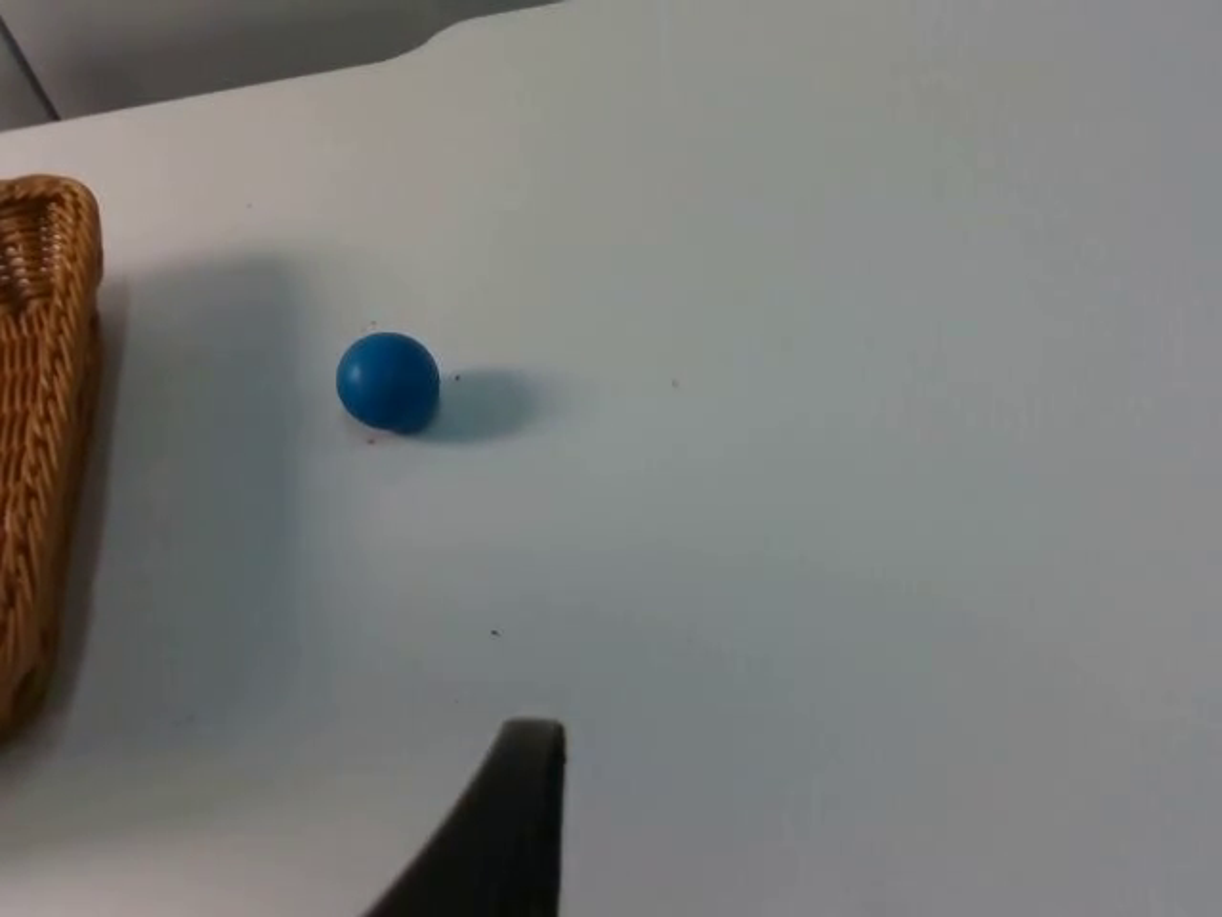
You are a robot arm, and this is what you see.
Operator: 2.1 cm: is the ball wider than that?
Robot: yes
Operator: What distance is the ball from the camera at, in centimeters? Number only.
Robot: 48.0
